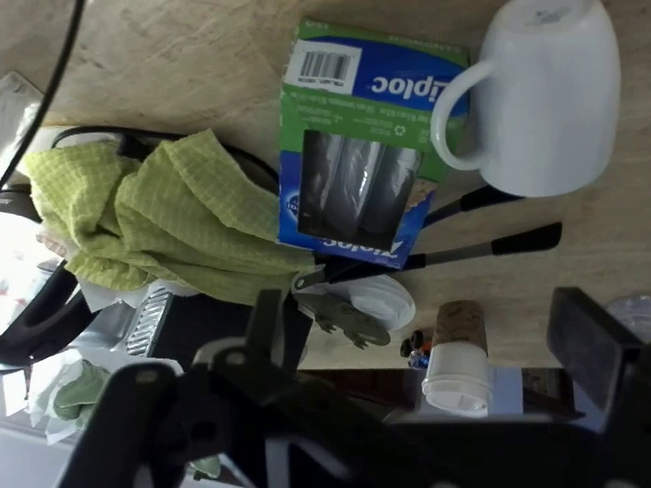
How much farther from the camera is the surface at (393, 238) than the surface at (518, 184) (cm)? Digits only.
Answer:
9.7
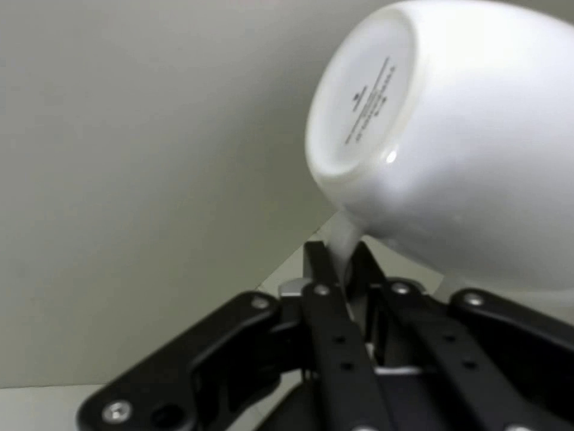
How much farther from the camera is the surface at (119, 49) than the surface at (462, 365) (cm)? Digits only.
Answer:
3.1
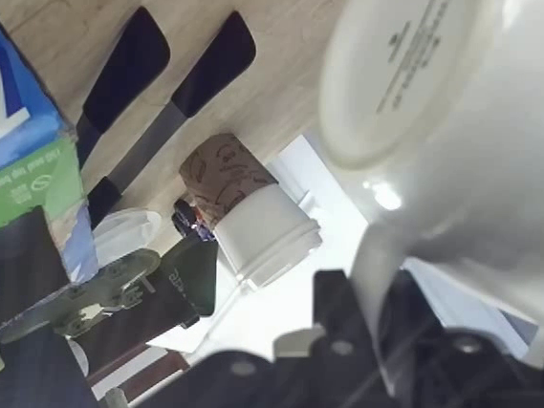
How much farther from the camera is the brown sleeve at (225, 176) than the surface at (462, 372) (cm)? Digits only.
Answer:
46.6
